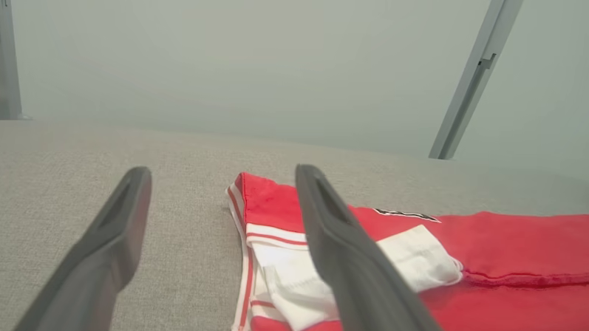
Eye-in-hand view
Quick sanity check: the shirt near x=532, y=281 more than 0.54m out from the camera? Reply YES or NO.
NO

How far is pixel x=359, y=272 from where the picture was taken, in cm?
7.4cm from the camera.

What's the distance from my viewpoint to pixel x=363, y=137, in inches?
Roughly 35.0in.

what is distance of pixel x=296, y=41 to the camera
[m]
Its depth is about 0.748m.

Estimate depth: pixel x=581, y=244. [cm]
The depth is 39.2cm.

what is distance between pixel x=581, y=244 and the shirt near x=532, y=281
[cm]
They're about 10.6cm apart.

